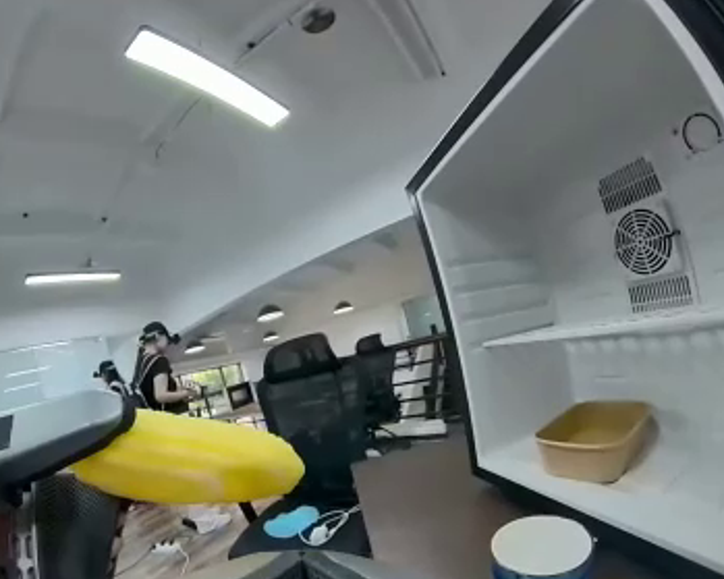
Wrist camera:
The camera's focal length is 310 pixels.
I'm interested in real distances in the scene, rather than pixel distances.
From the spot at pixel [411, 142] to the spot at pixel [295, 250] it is 1.66 metres.
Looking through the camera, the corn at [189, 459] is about 0.12 metres away.
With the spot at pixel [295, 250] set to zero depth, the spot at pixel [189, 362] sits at 0.99 metres.
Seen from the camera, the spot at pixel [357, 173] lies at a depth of 3.37 metres.
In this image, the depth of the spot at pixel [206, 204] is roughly 3.93 metres.
